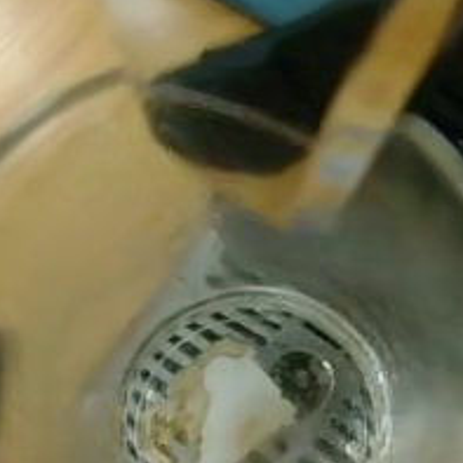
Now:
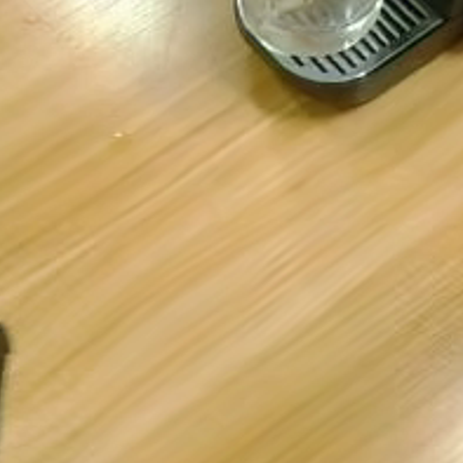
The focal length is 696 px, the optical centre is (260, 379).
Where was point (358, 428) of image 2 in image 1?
out of view
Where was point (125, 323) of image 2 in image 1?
out of view
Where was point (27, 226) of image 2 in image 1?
out of view
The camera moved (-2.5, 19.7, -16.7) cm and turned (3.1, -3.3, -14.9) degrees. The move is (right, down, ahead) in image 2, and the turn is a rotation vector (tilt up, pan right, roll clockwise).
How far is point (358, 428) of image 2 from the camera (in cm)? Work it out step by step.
Same point in image 1: out of view, so can't triangulate
Depth ≈ 29.1 cm
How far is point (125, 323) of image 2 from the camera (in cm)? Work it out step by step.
Same point in image 1: out of view, so can't triangulate
Depth ≈ 30.6 cm
